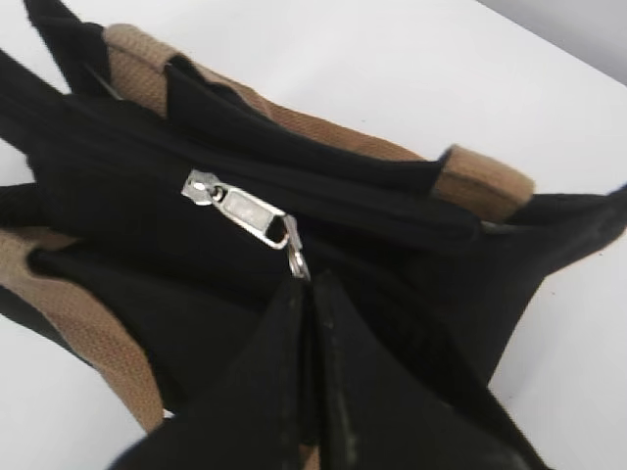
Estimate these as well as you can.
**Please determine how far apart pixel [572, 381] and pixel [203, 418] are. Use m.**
0.266

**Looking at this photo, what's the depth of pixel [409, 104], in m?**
0.338

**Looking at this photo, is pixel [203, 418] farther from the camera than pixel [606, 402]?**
No

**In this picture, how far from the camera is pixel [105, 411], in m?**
0.294

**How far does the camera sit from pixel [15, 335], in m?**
0.317

